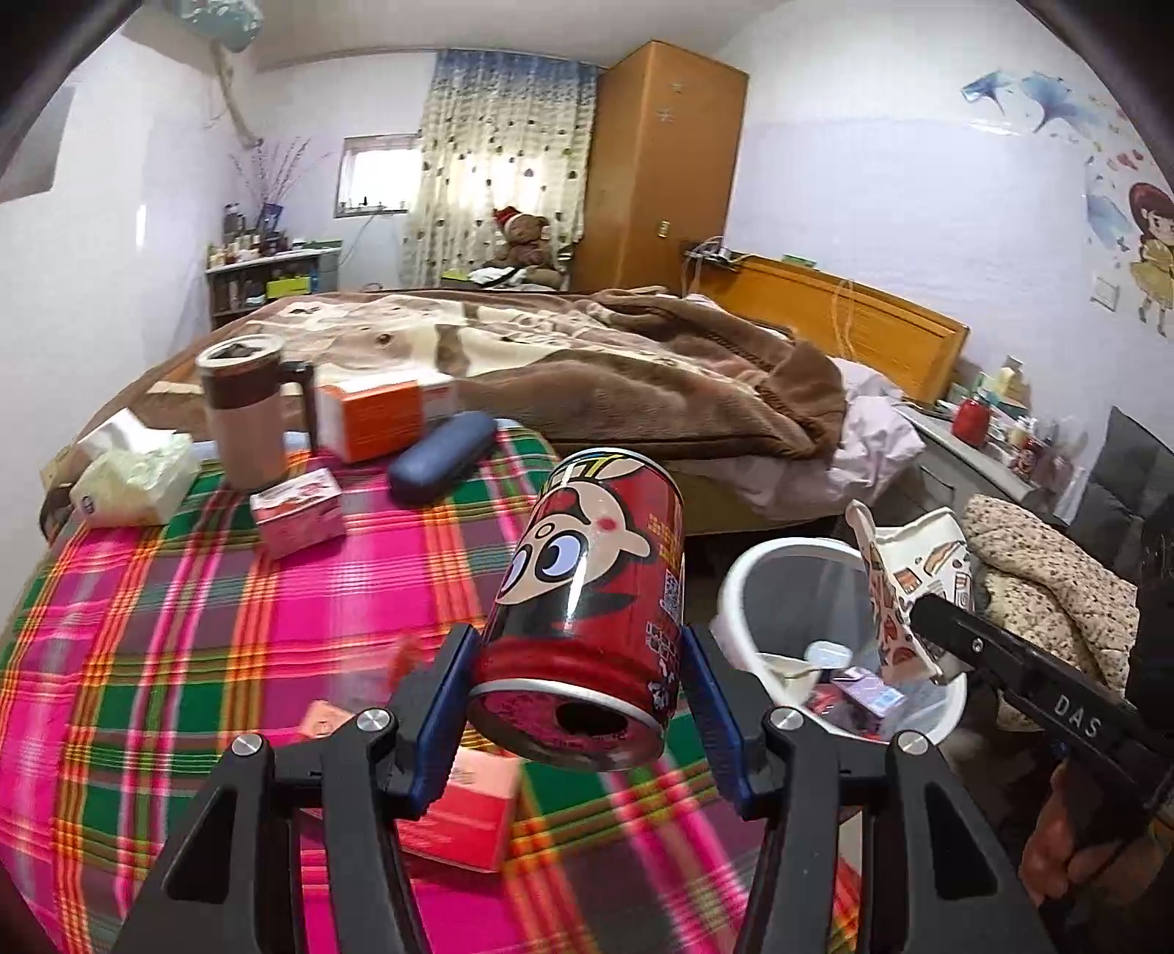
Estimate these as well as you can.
Q: Once the image is turned upside down by a half-turn rotation, is the red can near <577, 677> on the left or right of the mug near <242, 372>?
A) right
B) left
A: B) left
Q: Suppose the frame were flipped horizontally; would the mug near <242, 372> then be leftward of the red can near <577, 677>?
A) yes
B) no
A: B) no
